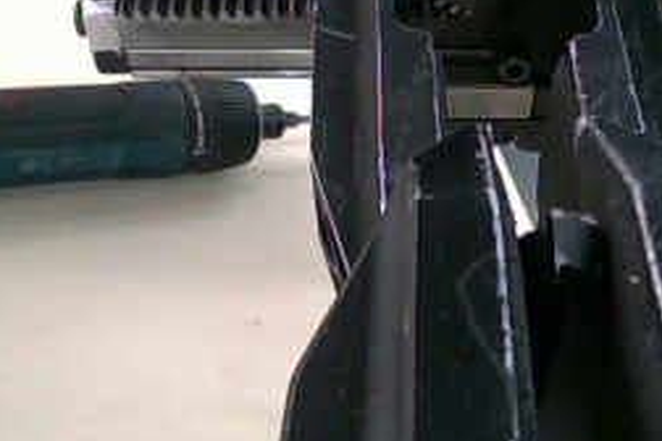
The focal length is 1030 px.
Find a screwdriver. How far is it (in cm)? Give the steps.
Location: (11, 137)
Edges: (25, 87), (31, 184)
Span in pixels = √((31 − 25)² + (184 − 87)²) = 97 px
True span ≈ 3.6 cm
Depth = focal length × true span ÷ span in pixels = 1030 × 3.6 ÷ 97 = 38.2 cm
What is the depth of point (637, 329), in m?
0.07
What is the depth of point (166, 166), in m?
0.40
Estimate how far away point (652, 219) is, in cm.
7.1
